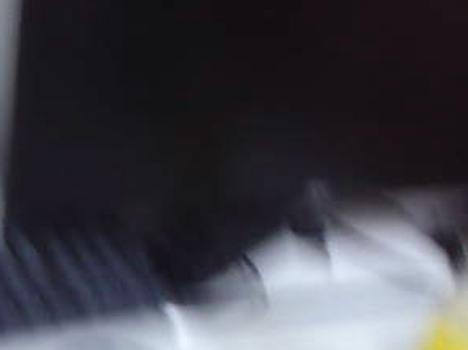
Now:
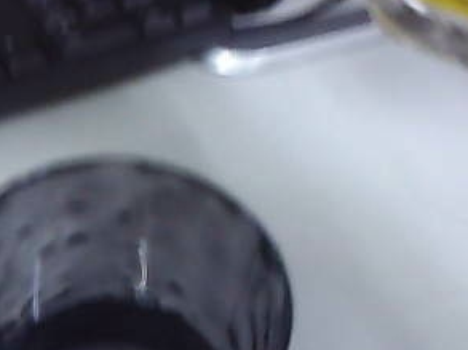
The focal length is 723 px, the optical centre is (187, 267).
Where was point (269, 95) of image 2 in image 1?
[204, 335]
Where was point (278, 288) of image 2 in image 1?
out of view
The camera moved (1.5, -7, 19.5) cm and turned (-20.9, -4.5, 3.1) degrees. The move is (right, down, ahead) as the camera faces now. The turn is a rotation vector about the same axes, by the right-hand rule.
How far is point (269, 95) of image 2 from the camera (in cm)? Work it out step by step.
Match in image 1: (204, 335)
Lens distortion: small
Corrected for the turn = (204, 335) rotated by (20.9, 4.5, -3.1) degrees = (260, 63)
Shift in y = 63 − 95 = -32 px
Pixels from centre = 63 − 267 = -204 px
Depth = (focal length × move down − pixels from centre × move ahead) ÷ shift = (723 × (-7) − (-204) × 19.5) ÷ (-32) = (-5061 − (-3978)) ÷ (-32) = -1083 ÷ (-32) = 33.8 cm
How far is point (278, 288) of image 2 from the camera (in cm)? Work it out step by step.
Match in image 1: out of view, so can't triangulate
Depth by eye ≈ 16.2 cm
